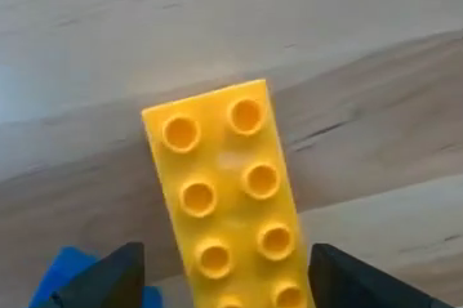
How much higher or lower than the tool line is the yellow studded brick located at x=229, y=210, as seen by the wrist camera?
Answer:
1.6 cm up.
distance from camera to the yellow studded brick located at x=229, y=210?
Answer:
10.3 cm.
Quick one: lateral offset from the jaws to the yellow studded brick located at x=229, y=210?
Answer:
0.2 cm left.
